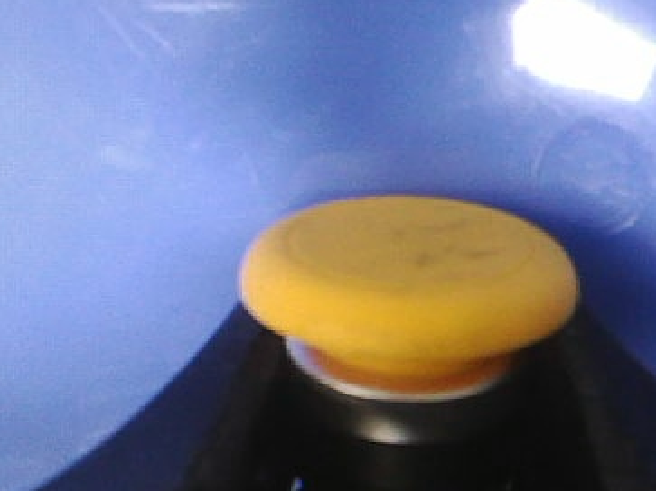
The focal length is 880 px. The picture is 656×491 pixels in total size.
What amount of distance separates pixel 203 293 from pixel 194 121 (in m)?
0.024

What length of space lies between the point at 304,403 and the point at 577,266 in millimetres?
42

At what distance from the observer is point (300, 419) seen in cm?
10.3

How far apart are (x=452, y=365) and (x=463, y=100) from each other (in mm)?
35

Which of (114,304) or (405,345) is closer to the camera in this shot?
(405,345)

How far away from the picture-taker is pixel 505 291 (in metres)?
0.099

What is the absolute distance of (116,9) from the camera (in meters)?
0.113

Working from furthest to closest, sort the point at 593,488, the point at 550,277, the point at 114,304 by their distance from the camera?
the point at 114,304, the point at 550,277, the point at 593,488

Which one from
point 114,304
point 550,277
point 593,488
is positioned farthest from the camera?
point 114,304

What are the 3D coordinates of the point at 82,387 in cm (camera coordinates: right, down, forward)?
(-3.4, 1.9, 12.9)

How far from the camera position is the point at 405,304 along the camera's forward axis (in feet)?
0.316

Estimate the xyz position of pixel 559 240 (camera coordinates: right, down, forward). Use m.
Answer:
(0.031, 0.000, 0.117)

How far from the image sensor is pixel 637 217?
115 mm

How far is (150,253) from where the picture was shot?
123 mm

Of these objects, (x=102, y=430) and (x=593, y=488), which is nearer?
(x=593, y=488)

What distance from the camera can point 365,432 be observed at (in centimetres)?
9.8

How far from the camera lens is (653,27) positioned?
0.351 ft

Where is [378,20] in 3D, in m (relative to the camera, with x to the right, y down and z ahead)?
(0.006, -0.029, 0.110)

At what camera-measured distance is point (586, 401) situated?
0.293 feet

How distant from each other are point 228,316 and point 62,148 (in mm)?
31

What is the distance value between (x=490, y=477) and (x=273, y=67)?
0.056 meters

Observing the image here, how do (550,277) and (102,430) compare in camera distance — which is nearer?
(550,277)
